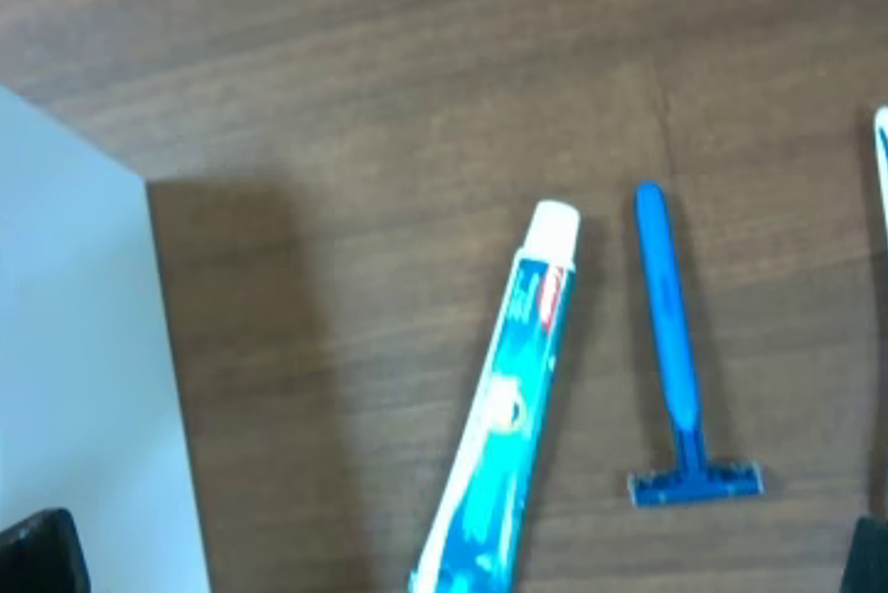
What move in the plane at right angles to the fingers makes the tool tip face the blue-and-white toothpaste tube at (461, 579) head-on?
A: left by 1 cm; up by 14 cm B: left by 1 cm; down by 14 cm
B
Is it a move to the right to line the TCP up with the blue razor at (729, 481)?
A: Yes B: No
A
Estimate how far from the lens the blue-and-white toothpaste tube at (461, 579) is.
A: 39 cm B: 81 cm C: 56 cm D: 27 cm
D
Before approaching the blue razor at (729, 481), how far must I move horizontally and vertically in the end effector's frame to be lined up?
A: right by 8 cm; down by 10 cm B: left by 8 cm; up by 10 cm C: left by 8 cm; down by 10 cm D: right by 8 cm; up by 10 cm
A
